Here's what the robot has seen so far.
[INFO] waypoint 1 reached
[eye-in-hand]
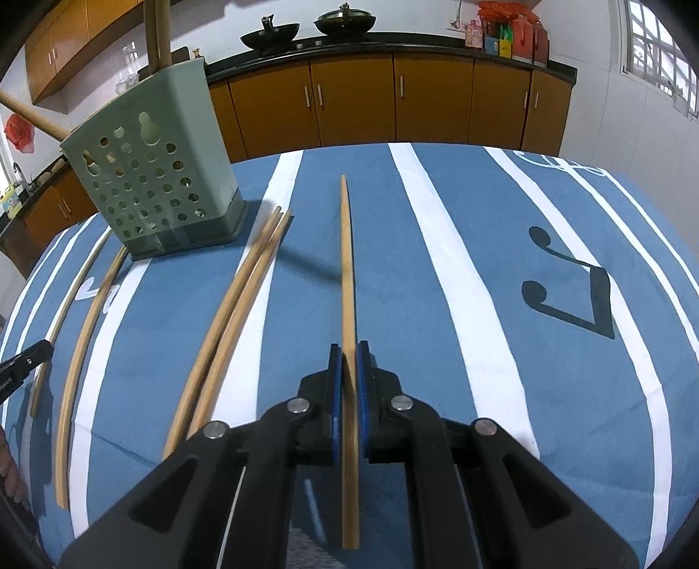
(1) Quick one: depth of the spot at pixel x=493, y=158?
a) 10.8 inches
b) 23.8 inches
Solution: a
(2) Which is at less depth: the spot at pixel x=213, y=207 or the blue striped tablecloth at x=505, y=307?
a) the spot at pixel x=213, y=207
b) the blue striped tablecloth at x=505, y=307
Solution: b
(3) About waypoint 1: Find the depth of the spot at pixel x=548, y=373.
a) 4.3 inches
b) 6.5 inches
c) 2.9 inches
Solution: a
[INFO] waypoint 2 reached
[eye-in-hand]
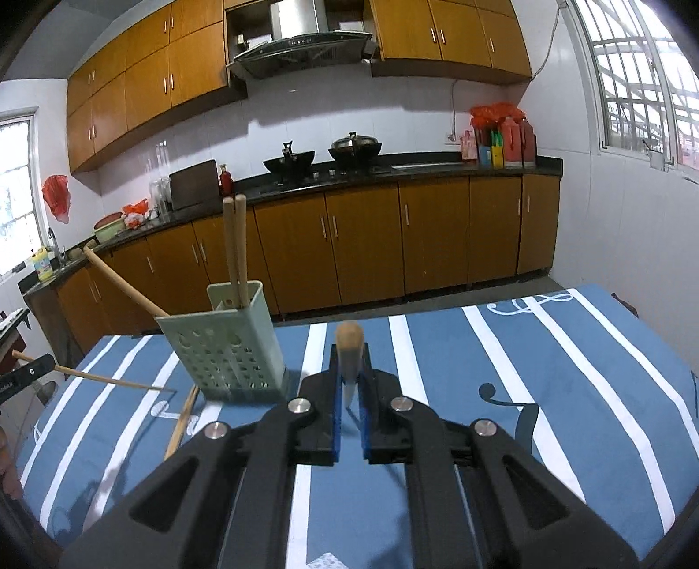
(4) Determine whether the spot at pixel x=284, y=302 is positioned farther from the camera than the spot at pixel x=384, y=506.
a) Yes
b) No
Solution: a
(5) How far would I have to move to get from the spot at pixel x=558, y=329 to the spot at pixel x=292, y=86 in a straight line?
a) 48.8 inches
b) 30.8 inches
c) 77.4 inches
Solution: c
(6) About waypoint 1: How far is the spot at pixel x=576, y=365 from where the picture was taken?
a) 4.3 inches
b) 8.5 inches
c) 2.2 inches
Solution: a
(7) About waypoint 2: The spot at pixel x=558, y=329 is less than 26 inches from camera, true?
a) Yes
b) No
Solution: a
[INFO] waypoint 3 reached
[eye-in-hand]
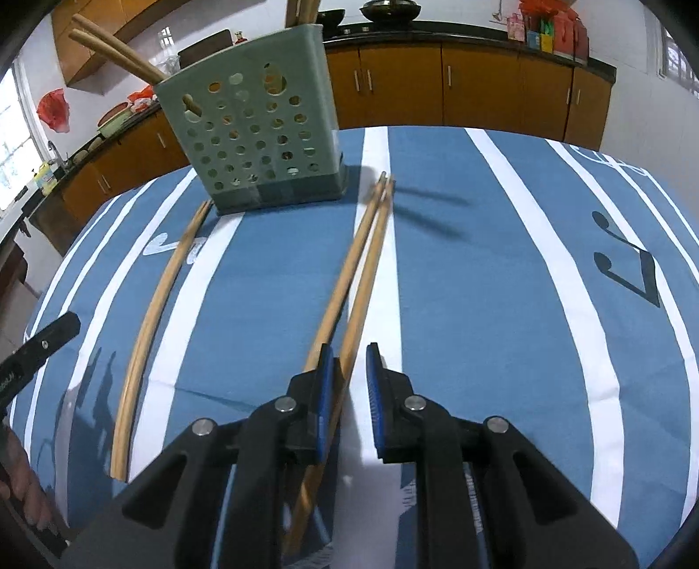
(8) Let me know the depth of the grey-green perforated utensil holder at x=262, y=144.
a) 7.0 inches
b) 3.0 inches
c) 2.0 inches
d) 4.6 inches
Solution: a
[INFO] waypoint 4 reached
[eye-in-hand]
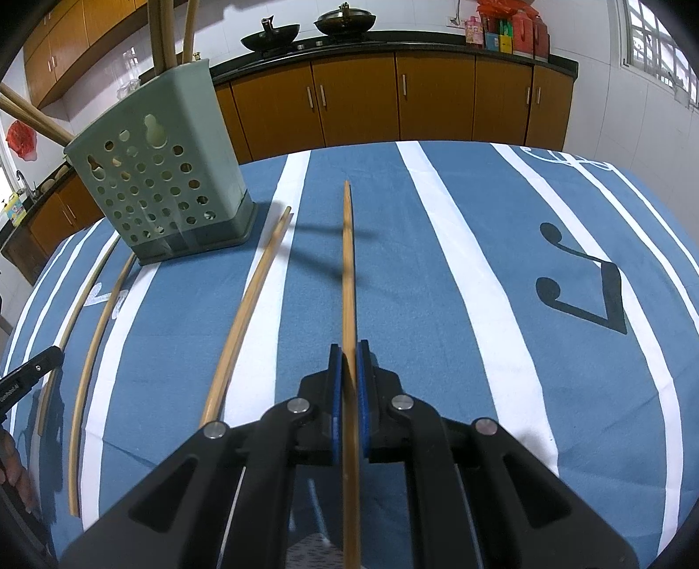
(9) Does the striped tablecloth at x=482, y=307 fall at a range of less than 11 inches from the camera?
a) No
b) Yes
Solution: b
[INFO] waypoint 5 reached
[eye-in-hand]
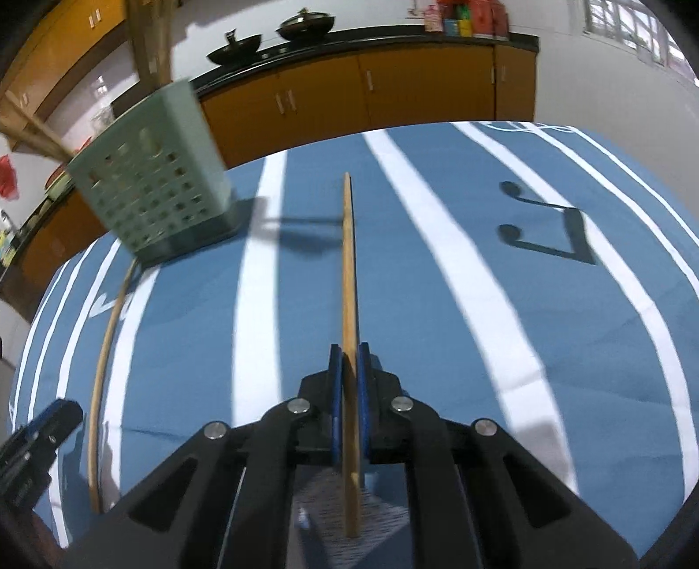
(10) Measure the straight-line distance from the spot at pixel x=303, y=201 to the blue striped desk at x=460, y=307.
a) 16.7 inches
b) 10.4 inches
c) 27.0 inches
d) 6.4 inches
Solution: d
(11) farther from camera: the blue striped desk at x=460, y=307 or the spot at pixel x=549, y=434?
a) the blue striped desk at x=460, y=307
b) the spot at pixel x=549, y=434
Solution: a
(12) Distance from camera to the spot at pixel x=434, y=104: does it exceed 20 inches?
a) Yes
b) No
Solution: a
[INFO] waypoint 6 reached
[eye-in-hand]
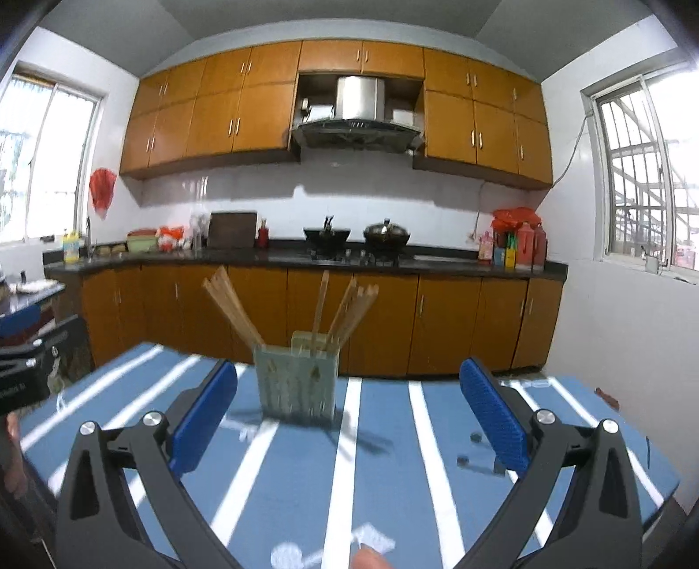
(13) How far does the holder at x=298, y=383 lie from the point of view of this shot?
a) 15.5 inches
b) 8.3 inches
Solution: a
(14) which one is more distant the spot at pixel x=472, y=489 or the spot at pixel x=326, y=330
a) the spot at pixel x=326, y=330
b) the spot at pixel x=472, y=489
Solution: a
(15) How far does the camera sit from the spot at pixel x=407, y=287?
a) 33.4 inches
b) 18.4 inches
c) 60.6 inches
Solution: c
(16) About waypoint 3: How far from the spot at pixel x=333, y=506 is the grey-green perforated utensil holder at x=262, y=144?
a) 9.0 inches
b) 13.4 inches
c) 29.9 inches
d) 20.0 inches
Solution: a
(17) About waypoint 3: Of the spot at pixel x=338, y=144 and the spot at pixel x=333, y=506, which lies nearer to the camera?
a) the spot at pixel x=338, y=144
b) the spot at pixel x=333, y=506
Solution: b
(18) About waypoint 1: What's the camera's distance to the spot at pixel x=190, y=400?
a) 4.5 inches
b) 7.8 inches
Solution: a
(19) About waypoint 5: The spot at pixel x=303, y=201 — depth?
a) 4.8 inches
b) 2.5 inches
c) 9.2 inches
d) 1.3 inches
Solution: c
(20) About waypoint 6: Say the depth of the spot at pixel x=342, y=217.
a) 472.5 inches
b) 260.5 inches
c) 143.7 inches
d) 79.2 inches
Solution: d
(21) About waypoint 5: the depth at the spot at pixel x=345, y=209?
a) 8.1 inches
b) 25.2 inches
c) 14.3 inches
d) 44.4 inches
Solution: a
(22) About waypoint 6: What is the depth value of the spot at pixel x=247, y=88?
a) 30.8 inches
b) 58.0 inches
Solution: b
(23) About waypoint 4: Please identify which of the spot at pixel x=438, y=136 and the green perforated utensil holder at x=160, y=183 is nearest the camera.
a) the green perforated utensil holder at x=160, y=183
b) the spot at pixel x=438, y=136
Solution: a
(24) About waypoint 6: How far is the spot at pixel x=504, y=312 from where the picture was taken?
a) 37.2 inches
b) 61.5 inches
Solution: b
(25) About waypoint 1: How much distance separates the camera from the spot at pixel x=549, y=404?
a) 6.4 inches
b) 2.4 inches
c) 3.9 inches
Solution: c
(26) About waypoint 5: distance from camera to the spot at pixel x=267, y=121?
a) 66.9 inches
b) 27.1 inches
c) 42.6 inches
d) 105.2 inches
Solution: c
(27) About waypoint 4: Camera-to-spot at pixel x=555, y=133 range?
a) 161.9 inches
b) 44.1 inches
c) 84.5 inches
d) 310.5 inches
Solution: b
